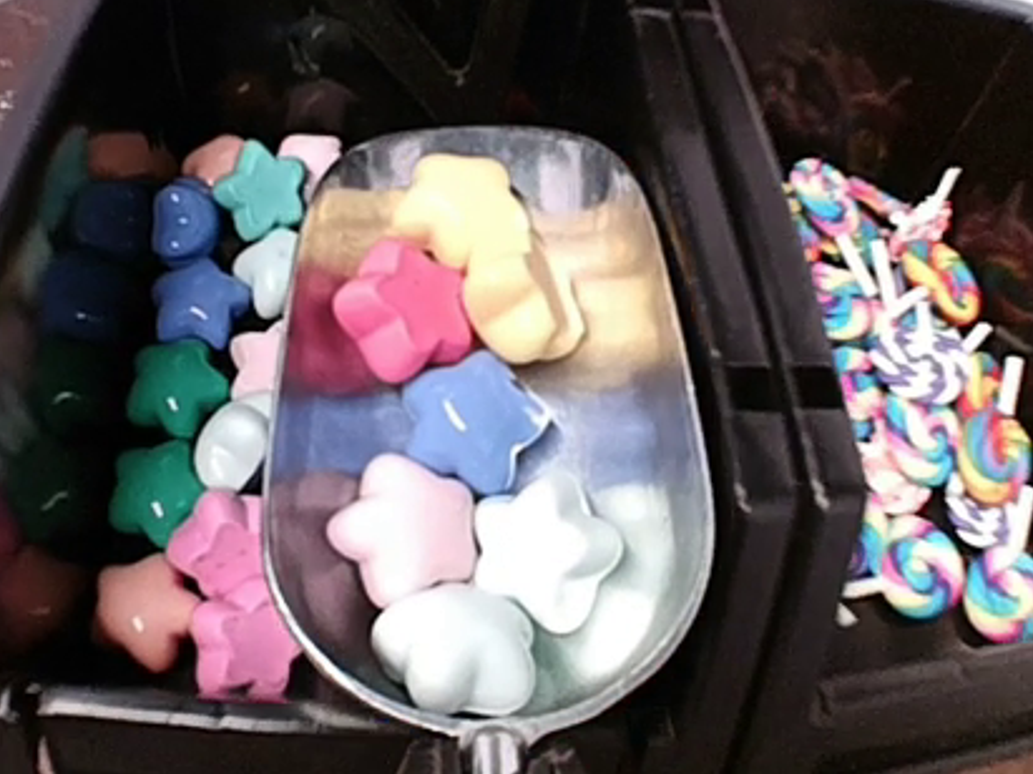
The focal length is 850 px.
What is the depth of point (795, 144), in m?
0.228
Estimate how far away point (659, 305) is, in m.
0.132
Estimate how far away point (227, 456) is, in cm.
16.2
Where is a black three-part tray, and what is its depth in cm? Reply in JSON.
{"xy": [717, 59], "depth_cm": 15.1}
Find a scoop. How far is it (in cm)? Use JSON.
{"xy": [624, 436], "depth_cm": 12.8}
